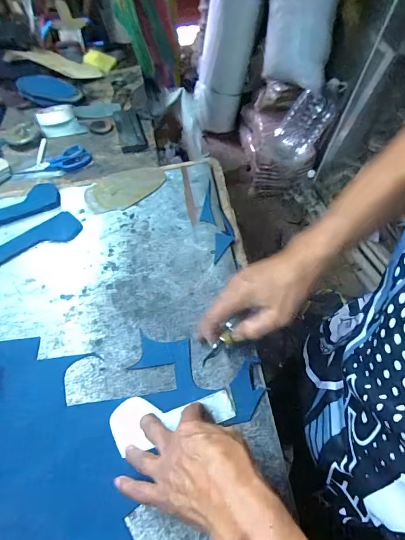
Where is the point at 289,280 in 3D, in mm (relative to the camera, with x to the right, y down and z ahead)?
(90, 11, 365)

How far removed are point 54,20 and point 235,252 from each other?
0.967m

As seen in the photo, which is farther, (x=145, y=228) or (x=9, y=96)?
(x=9, y=96)

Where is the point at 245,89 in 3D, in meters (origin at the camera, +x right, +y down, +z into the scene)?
(0.260, -1.103, 2.150)

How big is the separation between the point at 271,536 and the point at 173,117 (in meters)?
1.164

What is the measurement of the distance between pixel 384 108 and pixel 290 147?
446mm

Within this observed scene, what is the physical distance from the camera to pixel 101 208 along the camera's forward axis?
60.2 centimetres

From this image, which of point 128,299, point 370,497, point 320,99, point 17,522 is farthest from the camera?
point 320,99

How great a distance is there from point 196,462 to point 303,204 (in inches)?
66.71

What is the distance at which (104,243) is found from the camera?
1.838 feet

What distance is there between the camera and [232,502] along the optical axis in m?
0.246

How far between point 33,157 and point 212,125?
1.653 meters

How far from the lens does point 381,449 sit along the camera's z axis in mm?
285

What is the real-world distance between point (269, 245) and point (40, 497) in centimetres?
163.1

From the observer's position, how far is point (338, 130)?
5.581ft

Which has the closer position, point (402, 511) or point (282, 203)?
point (402, 511)

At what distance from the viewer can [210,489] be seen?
0.261 meters

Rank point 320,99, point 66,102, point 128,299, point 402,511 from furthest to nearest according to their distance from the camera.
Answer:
point 320,99 → point 66,102 → point 128,299 → point 402,511

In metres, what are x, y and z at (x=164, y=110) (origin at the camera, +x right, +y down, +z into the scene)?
(-0.121, -0.502, 1.108)

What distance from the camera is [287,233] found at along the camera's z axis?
183.0 centimetres

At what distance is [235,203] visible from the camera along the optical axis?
184.7 centimetres

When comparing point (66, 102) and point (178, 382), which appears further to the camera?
point (66, 102)

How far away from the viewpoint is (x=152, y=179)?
2.054 ft
